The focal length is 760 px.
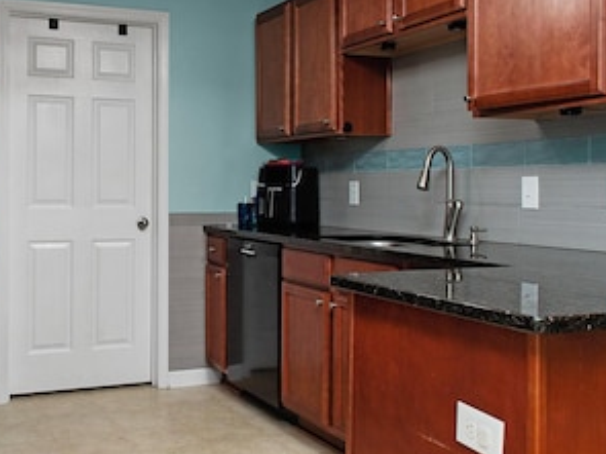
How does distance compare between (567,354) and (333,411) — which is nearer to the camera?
(567,354)

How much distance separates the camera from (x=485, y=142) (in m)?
3.36

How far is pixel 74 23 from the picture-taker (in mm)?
4064

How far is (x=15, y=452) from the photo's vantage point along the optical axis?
3.17 m

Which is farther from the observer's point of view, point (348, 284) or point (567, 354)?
point (348, 284)

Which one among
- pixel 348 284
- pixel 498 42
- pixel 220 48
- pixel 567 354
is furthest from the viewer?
pixel 220 48

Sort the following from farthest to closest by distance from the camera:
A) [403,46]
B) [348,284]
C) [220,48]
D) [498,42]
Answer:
[220,48]
[403,46]
[498,42]
[348,284]

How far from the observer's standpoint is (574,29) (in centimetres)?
247

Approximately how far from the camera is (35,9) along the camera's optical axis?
3880 millimetres

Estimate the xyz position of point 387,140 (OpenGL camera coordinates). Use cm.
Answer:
(42, 44, -396)

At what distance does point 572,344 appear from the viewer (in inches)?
57.4

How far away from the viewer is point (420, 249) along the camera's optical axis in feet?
9.88

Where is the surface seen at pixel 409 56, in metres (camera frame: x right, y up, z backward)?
(0.51, 0.83, -3.78)

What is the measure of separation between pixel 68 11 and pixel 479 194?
233 centimetres

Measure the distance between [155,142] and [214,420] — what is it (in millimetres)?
1593

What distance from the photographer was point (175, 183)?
4330 mm

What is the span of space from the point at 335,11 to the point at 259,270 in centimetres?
131

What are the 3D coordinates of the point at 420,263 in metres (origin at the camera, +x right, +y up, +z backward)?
(0.39, -0.12, -2.69)

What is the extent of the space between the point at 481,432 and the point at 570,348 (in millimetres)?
238

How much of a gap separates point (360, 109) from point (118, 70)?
1.41m

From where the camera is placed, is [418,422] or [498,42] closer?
[418,422]

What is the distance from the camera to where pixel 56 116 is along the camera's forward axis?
4.03 meters

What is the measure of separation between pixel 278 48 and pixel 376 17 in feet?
3.05
